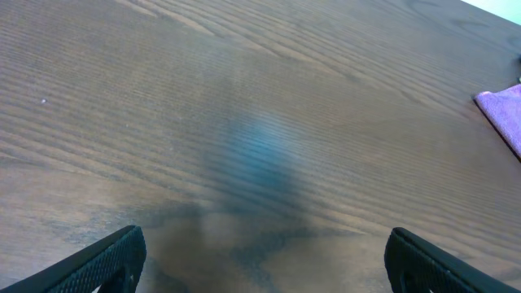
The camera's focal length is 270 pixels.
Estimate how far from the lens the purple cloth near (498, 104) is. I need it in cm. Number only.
35.9
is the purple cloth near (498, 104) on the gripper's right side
Yes.
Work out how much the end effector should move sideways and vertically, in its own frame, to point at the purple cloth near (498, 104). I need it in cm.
32.4 to the right / 3.3 down
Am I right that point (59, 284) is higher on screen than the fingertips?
No.
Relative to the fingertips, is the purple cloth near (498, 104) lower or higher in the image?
Higher.
